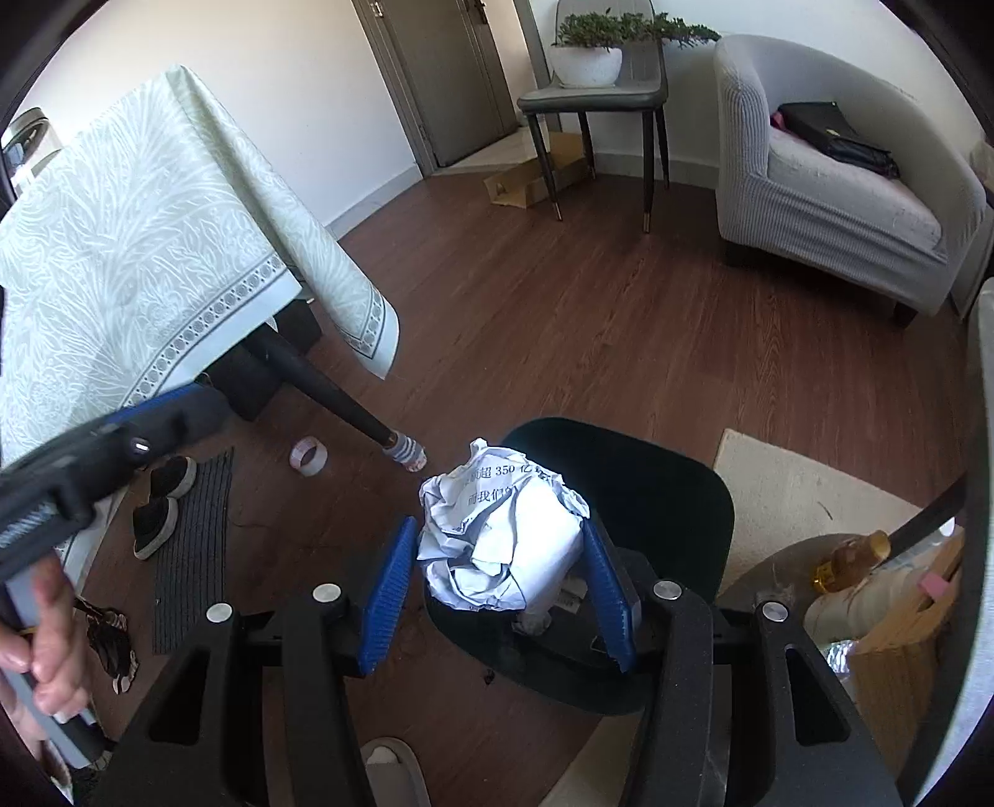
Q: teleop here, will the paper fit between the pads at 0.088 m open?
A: Yes.
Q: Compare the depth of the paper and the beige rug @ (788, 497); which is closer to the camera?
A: The paper sits closer.
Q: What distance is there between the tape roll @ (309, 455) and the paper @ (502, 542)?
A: I'd say 0.768 m.
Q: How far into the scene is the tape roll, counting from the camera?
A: The camera is 0.748 m from the tape roll.
